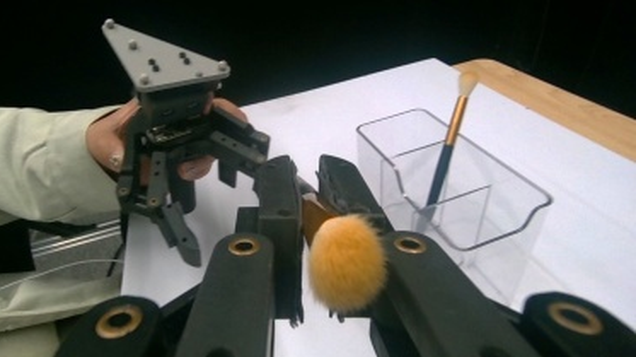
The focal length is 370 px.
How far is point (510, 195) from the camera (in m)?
0.233
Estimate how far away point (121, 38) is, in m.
0.264
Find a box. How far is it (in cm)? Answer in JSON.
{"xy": [483, 219], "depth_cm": 26.3}
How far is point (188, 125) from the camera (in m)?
0.288
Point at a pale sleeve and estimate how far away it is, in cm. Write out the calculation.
Position in the image: (7, 168)
Opposite edges: (13, 107), (15, 217)
Size in pixels = √((15 - 13)² + (217 - 107)²) = 110 px
Physical size ≈ 11.4 cm
Distance = focal length × physical size / size in pixels = 370 × 11.4 / 110 = 38.3 cm
